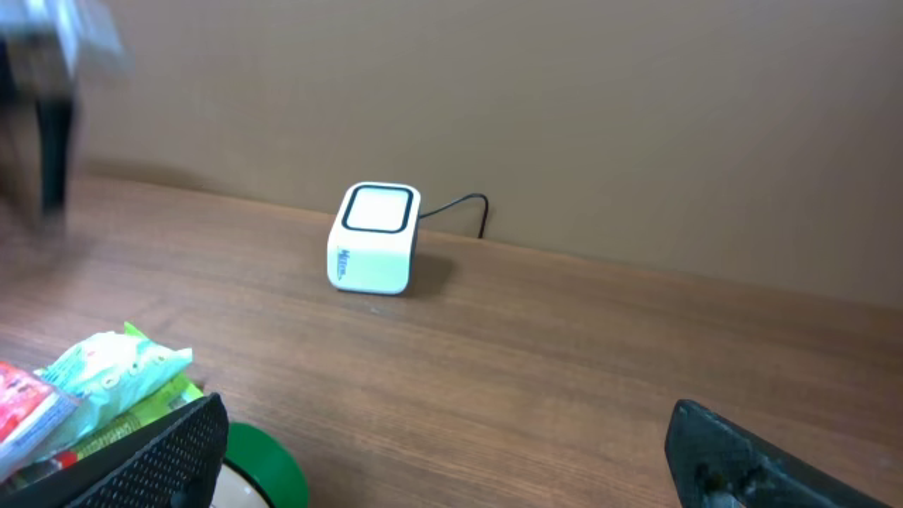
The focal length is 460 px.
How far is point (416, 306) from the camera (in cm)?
47.8
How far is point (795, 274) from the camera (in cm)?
55.4
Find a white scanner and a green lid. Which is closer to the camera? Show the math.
White scanner: at (371, 244), depth ≈ 47.9 cm
Green lid: at (261, 460), depth ≈ 22.8 cm
Comparison: 22.8 < 47.9
Closer to the camera: green lid
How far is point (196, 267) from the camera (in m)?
0.524
